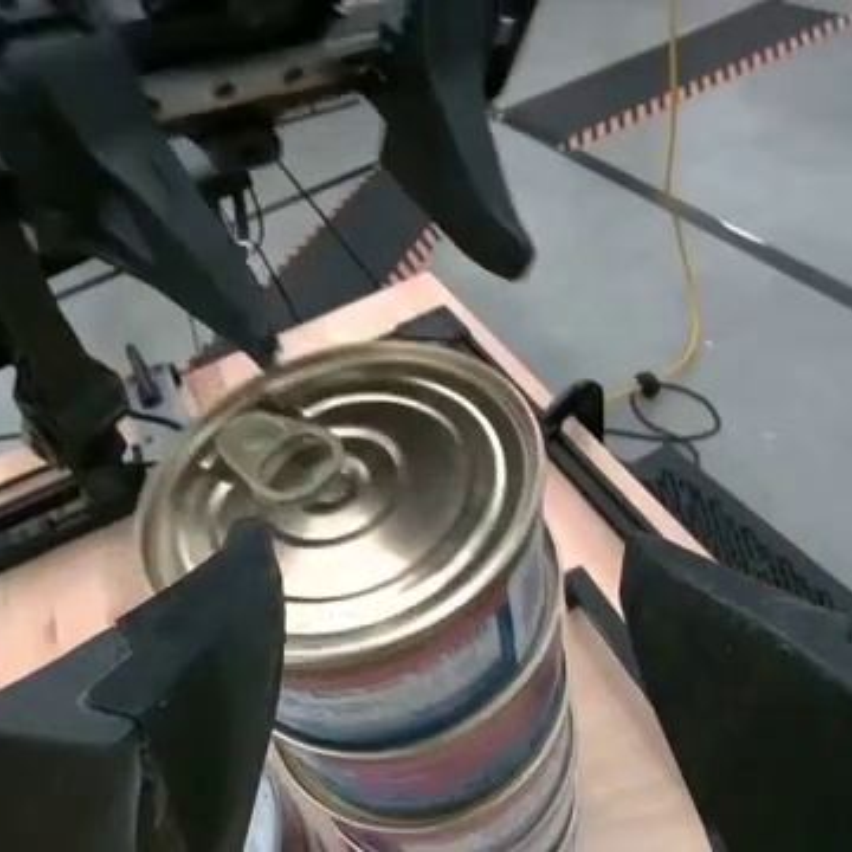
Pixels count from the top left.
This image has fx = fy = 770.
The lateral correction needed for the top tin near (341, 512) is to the left.
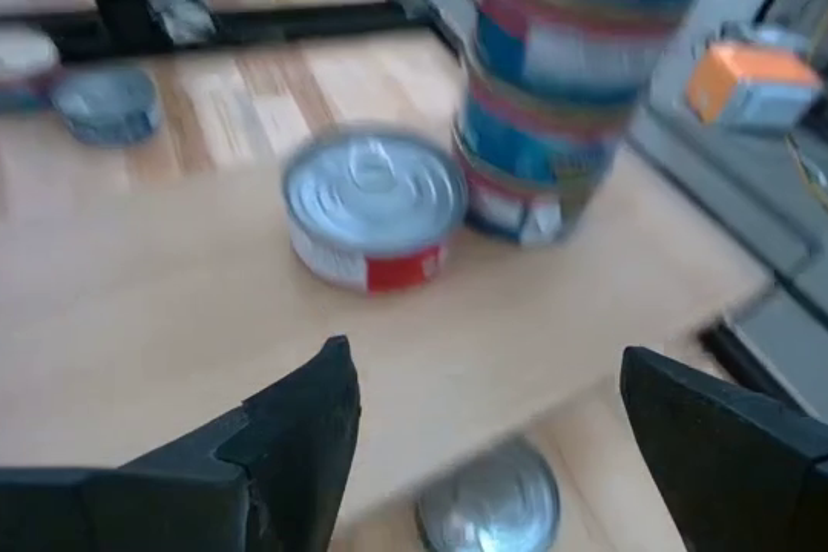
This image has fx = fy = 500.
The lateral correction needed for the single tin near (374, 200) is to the left.
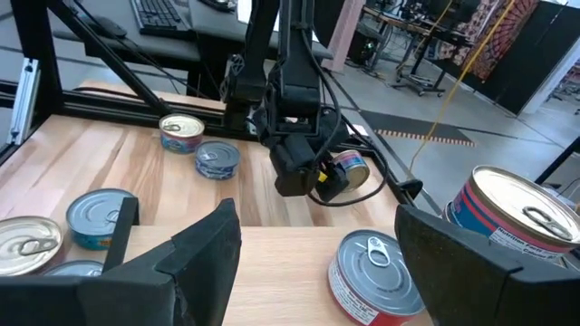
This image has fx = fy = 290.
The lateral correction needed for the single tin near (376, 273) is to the right.
